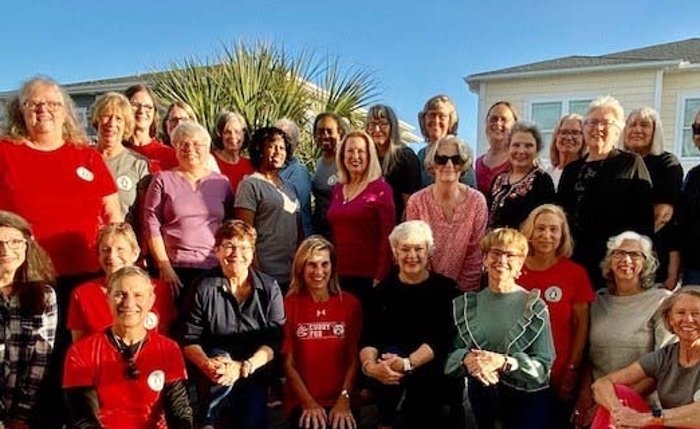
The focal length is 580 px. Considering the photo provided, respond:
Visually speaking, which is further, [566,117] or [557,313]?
[566,117]

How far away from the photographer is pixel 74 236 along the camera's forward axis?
2.81 meters

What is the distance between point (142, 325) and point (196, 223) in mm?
817

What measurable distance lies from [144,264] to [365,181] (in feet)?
4.34

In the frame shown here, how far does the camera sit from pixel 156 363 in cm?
234

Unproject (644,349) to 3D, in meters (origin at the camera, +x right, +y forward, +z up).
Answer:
(1.37, 2.65, -0.63)

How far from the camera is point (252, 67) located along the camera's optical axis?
26.3 ft

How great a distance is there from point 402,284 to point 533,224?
0.72 m

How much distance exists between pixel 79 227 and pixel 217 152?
47.9 inches

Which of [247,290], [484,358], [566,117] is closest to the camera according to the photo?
[484,358]

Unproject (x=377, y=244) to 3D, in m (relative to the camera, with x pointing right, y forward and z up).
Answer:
(0.16, 3.35, -0.18)

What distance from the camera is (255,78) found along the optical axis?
798 centimetres

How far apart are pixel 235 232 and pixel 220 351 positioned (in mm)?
582

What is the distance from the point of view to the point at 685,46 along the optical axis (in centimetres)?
1331

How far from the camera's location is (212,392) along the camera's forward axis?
275cm

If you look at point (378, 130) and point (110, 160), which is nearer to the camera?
point (110, 160)

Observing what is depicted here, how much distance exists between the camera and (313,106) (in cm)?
851

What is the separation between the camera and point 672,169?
317cm

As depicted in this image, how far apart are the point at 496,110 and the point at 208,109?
484 cm

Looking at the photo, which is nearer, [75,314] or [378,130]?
[75,314]

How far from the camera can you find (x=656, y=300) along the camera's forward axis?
106 inches

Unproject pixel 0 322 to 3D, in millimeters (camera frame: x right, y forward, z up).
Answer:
(-1513, 2522, -469)

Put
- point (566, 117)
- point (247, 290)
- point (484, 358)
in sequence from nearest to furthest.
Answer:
1. point (484, 358)
2. point (247, 290)
3. point (566, 117)
